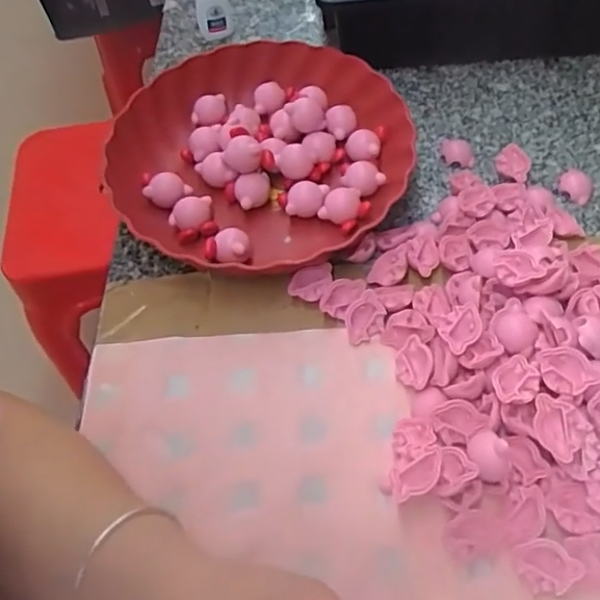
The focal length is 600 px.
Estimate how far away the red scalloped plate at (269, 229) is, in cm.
49.6
